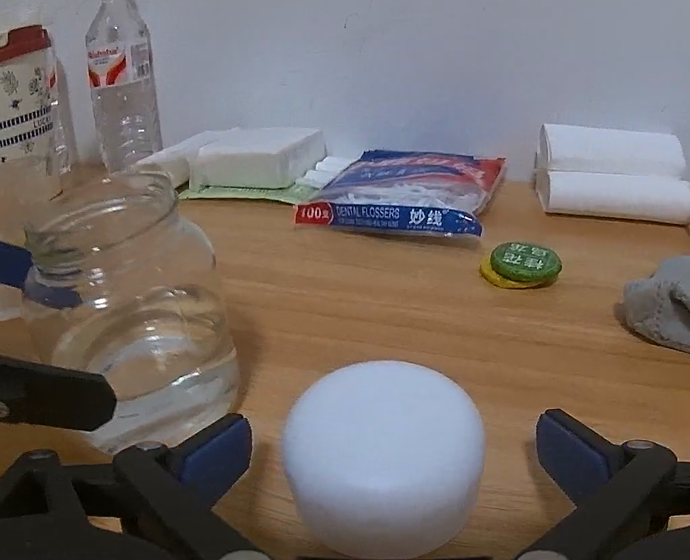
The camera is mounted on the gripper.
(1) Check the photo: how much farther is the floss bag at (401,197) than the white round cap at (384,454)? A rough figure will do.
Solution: About 210 mm
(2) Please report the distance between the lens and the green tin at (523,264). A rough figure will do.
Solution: About 264 mm
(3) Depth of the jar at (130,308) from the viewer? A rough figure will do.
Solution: About 160 mm
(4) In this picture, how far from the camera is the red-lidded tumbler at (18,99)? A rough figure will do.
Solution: About 380 mm
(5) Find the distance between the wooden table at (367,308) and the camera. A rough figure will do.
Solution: About 258 mm
